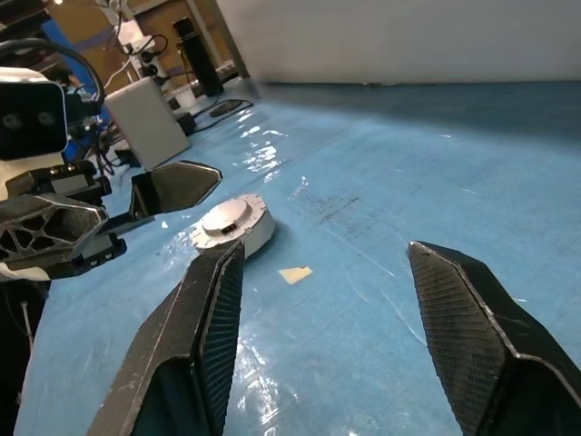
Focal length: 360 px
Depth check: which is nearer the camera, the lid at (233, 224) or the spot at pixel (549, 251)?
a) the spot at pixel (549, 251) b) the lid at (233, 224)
a) the spot at pixel (549, 251)
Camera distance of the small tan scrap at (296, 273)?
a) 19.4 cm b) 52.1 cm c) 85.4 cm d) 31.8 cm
d) 31.8 cm
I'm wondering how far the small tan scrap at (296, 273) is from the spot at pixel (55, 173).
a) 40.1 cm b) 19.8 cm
b) 19.8 cm
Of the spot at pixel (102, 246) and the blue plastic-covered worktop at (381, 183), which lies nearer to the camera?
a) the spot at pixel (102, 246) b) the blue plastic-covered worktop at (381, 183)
a) the spot at pixel (102, 246)
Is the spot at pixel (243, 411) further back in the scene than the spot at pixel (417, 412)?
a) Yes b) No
a) Yes
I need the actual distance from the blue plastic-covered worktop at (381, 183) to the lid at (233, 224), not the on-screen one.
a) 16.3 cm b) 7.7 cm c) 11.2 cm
a) 16.3 cm
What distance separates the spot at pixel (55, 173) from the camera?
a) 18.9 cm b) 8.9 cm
a) 18.9 cm
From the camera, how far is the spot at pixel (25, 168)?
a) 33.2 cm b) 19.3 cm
b) 19.3 cm
